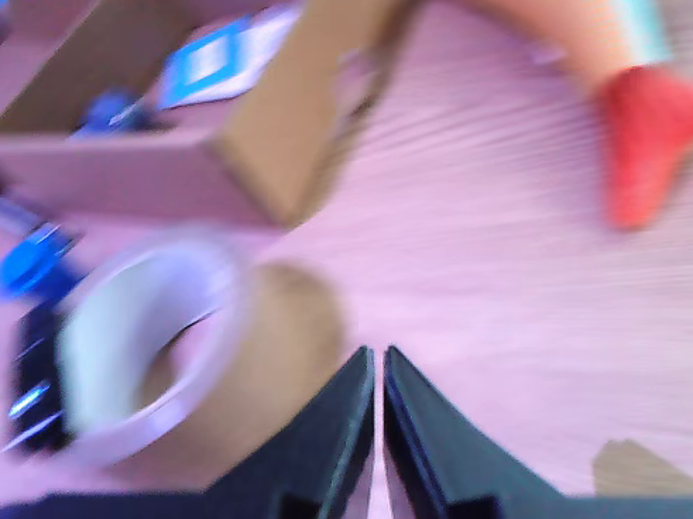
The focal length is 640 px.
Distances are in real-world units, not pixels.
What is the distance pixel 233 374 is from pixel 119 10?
33.6cm

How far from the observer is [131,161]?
333mm

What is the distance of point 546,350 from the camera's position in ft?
0.763

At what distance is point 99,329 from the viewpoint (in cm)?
28.1

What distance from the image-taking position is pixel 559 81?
0.312 metres

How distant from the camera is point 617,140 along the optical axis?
252 millimetres

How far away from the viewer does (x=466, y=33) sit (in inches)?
14.38

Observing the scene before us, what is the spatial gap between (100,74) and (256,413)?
30.8 cm

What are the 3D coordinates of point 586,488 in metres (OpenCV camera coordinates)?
(0.074, 0.071, 0.201)

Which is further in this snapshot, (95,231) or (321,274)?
(95,231)

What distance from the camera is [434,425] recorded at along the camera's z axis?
0.097m

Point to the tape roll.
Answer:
[191, 357]

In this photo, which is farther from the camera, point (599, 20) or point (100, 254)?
point (100, 254)

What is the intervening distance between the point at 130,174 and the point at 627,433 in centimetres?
27.0

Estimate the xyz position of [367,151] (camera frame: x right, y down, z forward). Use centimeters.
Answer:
(1.1, -5.8, 34.1)

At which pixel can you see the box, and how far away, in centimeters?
(295,117), 31.3 centimeters

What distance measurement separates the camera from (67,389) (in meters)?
0.249

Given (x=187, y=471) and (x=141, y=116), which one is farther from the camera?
(x=141, y=116)
